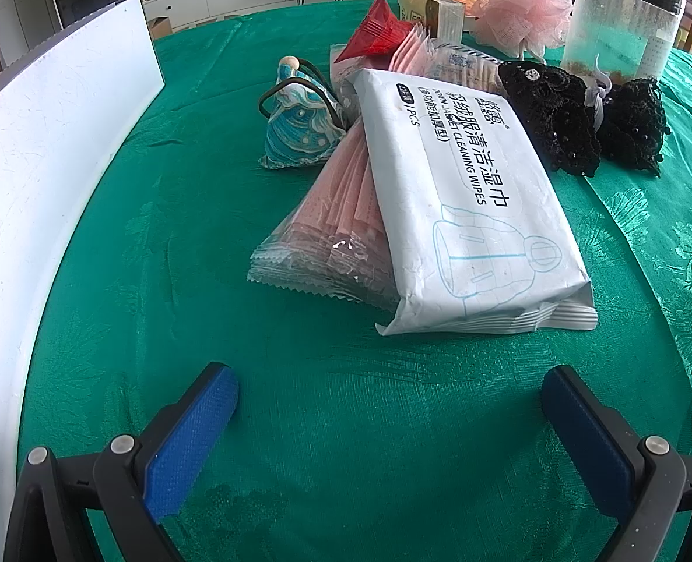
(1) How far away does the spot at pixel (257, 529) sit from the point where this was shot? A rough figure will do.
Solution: 3in
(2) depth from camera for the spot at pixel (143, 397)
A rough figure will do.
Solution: 4in
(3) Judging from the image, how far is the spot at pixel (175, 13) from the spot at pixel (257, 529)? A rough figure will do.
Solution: 121in
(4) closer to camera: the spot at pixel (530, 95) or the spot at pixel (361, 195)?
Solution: the spot at pixel (361, 195)
